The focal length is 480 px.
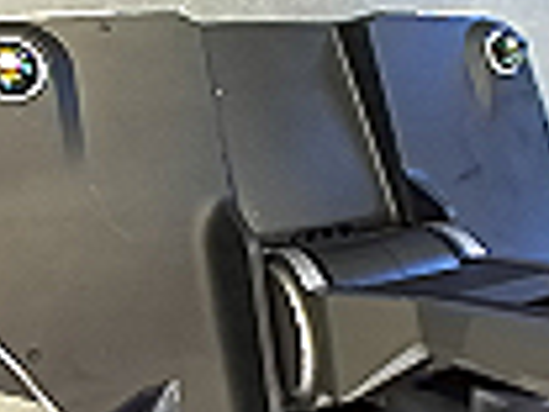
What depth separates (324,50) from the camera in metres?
0.567

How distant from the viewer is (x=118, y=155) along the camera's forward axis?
0.411m

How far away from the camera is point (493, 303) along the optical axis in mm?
259

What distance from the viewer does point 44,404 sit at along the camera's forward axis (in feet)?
1.183

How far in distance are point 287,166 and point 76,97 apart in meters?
0.217

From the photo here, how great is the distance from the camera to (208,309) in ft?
1.339

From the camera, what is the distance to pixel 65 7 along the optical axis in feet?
2.238

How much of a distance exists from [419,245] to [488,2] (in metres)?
0.834

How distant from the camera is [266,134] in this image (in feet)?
1.656

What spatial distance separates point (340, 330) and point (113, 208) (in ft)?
0.692

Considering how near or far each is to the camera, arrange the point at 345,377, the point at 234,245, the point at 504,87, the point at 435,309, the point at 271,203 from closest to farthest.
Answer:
the point at 435,309, the point at 345,377, the point at 234,245, the point at 271,203, the point at 504,87

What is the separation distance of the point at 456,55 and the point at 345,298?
379mm

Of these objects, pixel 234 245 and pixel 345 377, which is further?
pixel 234 245

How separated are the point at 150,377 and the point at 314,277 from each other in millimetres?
157

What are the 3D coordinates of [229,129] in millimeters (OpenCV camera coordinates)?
(-46, -79, 489)

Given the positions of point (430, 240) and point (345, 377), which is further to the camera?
point (430, 240)

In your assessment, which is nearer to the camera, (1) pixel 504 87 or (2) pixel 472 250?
(2) pixel 472 250

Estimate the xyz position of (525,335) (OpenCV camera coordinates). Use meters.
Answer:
(0.119, 0.061, 0.239)

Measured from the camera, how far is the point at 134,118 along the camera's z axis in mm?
421

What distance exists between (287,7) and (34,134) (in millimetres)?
569

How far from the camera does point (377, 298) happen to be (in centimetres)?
32.2

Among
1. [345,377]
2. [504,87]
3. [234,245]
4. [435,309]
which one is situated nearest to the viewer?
[435,309]

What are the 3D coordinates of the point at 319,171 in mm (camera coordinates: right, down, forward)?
(47, -37, 516)
